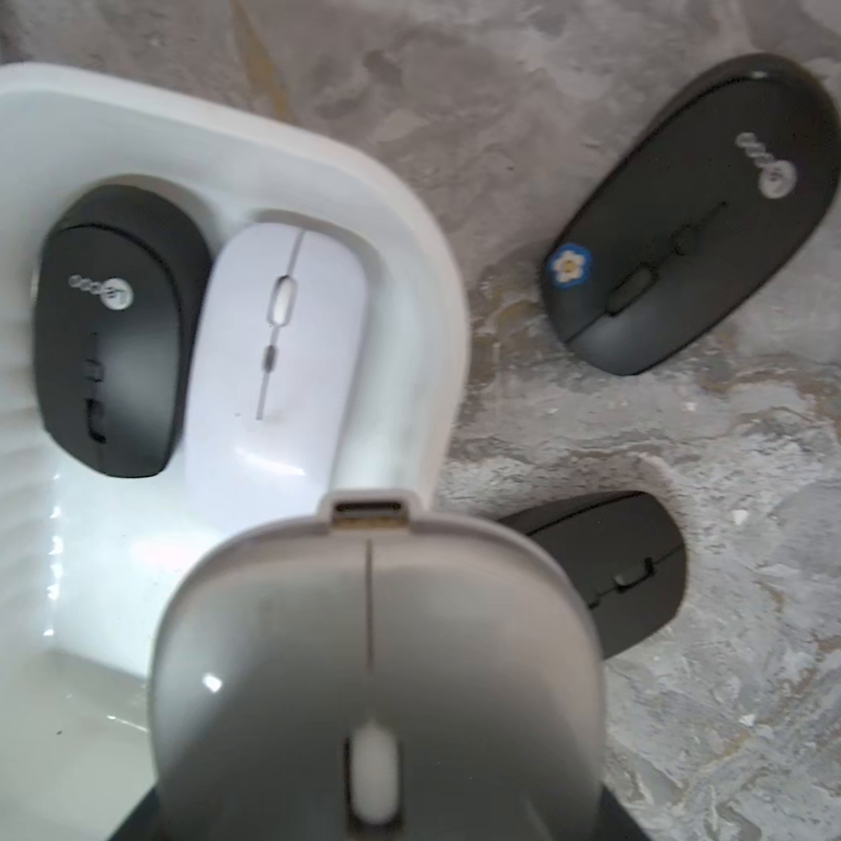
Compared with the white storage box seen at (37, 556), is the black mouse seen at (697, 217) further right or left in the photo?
right
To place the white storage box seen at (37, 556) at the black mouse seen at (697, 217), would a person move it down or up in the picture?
up
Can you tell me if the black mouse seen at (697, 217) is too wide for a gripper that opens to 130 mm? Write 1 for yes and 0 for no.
0
